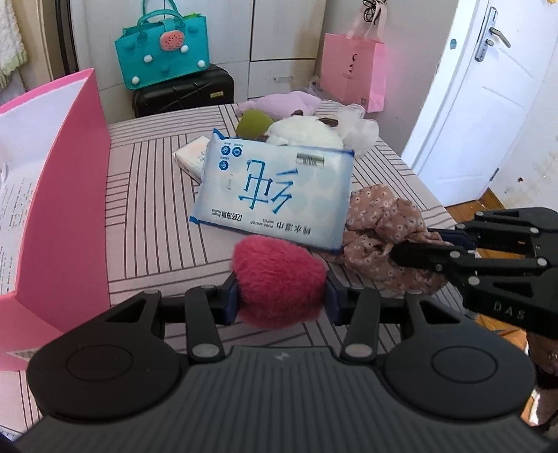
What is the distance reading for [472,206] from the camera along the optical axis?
1309 millimetres

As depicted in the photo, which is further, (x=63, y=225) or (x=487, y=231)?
(x=487, y=231)

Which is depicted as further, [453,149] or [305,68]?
[305,68]

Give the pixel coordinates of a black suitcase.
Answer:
[185, 91]

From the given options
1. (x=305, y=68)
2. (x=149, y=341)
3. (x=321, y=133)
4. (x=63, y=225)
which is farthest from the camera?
(x=305, y=68)

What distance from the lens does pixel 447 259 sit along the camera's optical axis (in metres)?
0.137

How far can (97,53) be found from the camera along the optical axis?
24.48 inches

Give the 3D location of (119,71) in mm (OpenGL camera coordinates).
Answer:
(-604, 536, -723)

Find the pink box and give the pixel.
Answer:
(63, 195)

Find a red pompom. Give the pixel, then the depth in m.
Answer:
(279,279), 0.129 m

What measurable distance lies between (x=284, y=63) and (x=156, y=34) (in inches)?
24.95

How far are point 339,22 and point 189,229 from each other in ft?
3.662

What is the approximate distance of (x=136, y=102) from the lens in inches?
27.06

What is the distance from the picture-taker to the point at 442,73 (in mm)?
585

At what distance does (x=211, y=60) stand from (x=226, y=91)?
23.3 cm

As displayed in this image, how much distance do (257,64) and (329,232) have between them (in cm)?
106.0

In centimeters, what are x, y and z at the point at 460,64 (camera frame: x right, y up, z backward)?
(56.2, 47.0, -56.3)

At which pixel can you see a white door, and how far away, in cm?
(488, 105), 72.7 cm

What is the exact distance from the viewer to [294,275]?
0.432 ft

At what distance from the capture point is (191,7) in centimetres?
68.2

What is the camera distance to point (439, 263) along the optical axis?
0.141 metres
